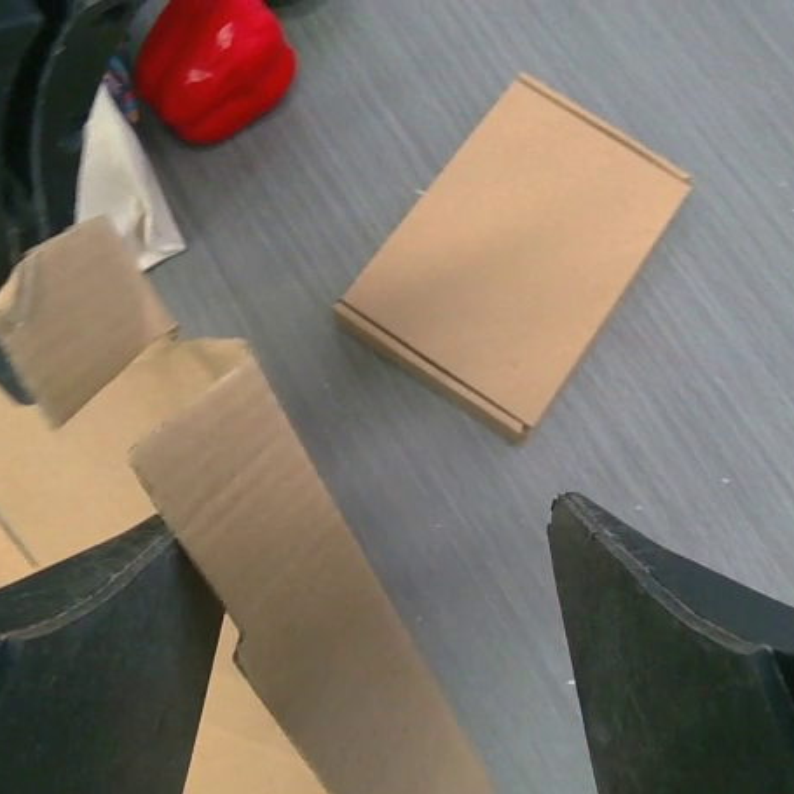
If this photo were flipped top-to-bottom, on which side would the red pepper at pixel (217, 60) appear, left or right? Answer: Left.
Say the red pepper at pixel (217, 60) is blown rightward. Does it drift toward the edge or the middle of the image? Answer: The middle.
